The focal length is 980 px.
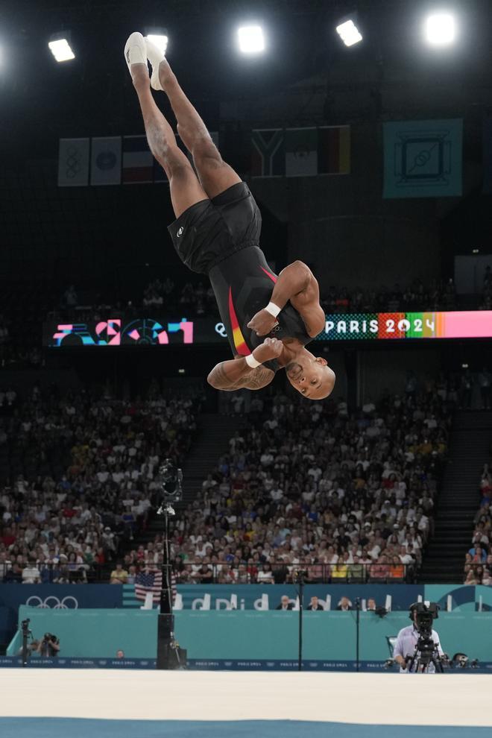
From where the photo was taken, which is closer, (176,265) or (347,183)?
(347,183)

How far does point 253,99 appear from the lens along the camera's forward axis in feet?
83.7

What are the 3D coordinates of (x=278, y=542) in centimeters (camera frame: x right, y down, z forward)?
(68, 365, 2064)

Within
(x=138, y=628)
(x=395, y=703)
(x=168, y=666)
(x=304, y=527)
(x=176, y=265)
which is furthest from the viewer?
(x=176, y=265)

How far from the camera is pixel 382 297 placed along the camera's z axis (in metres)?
27.2

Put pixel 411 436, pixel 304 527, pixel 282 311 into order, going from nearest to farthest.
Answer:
1. pixel 282 311
2. pixel 304 527
3. pixel 411 436

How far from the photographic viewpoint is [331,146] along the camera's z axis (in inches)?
928

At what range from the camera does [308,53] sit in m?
23.3

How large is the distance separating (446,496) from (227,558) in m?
7.78

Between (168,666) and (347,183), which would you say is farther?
(347,183)

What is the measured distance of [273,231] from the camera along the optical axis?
112 ft

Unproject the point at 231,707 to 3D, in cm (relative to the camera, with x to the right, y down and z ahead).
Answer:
(-8, 187, 540)

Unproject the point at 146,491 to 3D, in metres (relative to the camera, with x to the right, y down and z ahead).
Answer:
(-2.53, 3.12, 24.88)

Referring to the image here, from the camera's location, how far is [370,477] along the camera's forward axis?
23.4m

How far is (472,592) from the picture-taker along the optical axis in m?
17.8

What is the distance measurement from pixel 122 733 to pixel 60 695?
176 cm

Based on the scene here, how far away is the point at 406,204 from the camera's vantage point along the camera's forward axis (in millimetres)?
31094

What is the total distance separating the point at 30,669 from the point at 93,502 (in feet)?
50.1

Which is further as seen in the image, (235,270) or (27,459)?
(27,459)

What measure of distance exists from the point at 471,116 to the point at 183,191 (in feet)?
70.8

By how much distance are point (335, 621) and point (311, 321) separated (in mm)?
10587

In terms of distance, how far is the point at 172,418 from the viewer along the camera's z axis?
2917 centimetres

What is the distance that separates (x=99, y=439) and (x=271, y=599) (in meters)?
10.8
